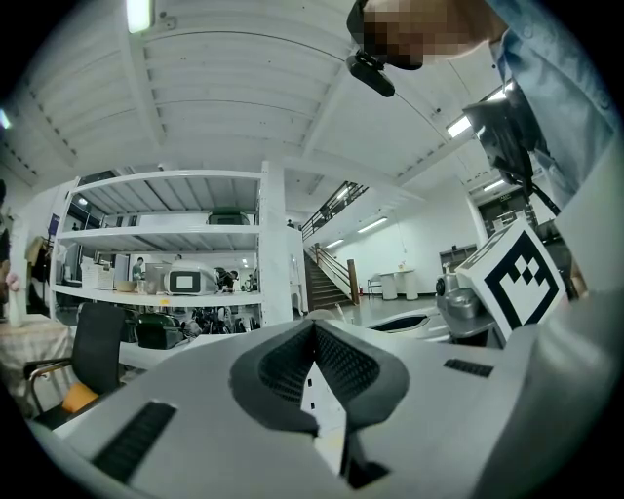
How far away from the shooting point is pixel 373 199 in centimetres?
346.1

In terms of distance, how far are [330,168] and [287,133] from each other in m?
0.756

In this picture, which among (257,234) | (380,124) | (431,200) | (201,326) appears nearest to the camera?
(257,234)

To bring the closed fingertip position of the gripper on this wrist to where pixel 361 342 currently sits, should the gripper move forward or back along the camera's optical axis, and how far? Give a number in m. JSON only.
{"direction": "back", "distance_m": 0.038}

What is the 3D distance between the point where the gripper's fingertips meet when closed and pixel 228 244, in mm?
1251

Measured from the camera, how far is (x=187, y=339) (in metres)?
0.905

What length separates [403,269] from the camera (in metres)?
3.557

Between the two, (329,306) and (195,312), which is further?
(329,306)

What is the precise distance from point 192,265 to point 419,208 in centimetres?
440.5

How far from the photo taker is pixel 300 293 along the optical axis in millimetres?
3258

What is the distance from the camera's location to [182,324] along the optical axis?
1093mm

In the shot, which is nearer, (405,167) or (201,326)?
(201,326)

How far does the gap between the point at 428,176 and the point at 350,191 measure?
207.3cm

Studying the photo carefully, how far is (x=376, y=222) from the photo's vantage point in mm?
4184

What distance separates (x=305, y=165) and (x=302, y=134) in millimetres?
404

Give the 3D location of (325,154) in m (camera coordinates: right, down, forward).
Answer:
(0.203, -1.418, 1.950)

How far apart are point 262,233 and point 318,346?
85.6 centimetres

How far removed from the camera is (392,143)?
1767mm

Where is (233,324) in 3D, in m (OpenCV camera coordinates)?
(-0.827, 0.785, 1.370)

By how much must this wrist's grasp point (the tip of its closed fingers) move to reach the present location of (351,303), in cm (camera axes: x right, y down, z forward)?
(113.3, 146.7, 388.3)

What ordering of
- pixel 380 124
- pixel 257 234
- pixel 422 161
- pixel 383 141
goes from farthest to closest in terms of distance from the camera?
pixel 422 161
pixel 383 141
pixel 380 124
pixel 257 234

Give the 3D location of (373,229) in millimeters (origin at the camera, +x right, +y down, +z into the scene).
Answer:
(2000, -669, 4493)

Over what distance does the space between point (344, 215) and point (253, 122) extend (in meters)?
3.475

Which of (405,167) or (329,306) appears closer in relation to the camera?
(405,167)

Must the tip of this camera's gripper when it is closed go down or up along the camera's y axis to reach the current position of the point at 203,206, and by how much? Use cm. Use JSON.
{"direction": "up", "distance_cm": 48.2}

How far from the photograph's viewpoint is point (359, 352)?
65 mm

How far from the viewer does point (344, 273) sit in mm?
4332
